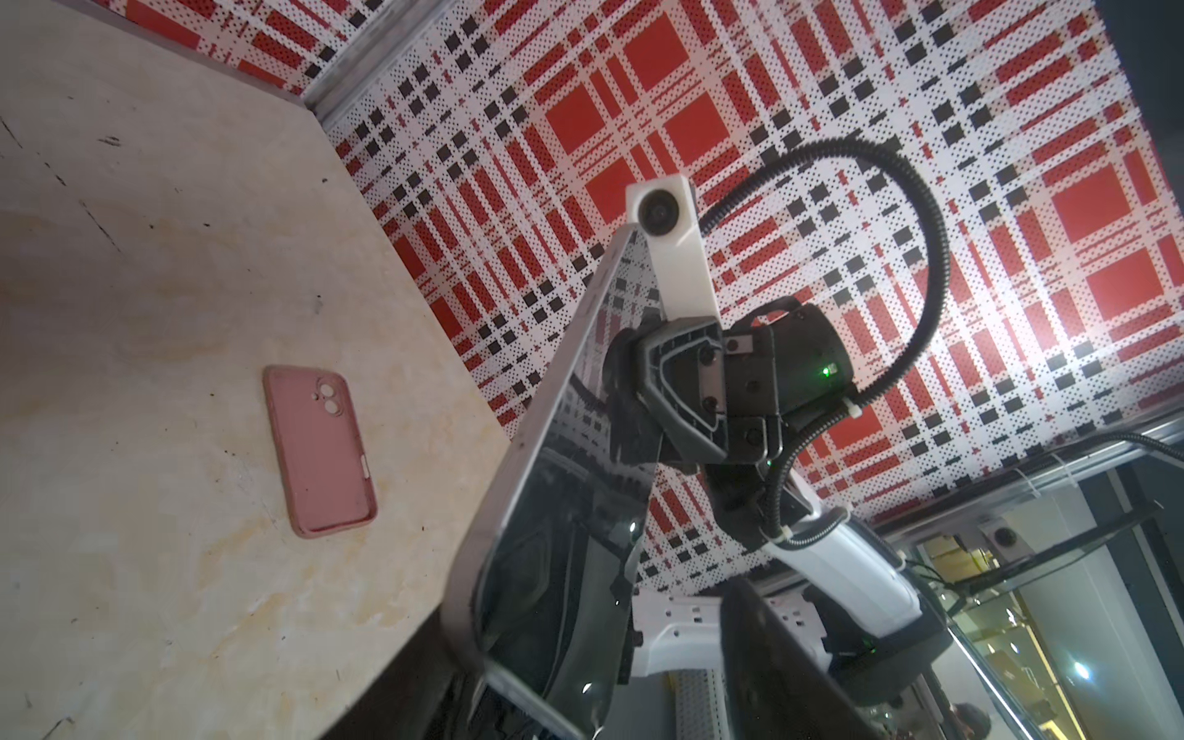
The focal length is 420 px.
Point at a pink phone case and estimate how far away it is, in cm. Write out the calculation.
Location: (321, 449)
Opposite edges: (303, 367), (337, 531)
Apparent size = sqrt((337 - 303)^2 + (531 - 367)^2) = 167 px
True size ≈ 15.3 cm
Distance = focal length * true size / apparent size = 420 * 15.3 / 167 = 38.5 cm
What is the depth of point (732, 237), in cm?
62.1
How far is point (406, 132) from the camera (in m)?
0.68
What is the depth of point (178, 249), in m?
0.36
